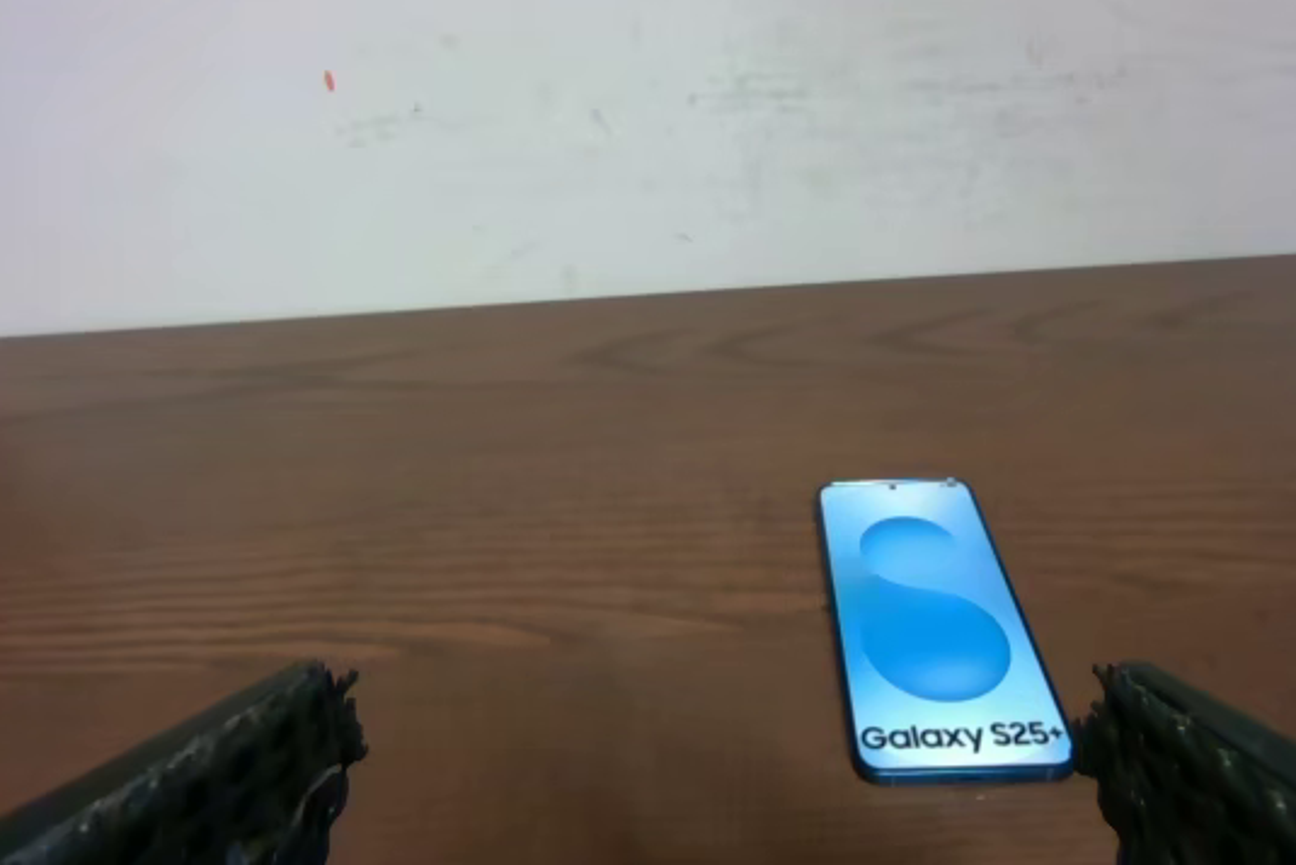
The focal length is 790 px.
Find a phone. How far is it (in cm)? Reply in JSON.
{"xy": [955, 718], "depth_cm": 27.2}
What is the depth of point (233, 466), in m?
0.43
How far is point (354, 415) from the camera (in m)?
0.48
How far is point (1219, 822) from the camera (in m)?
0.07
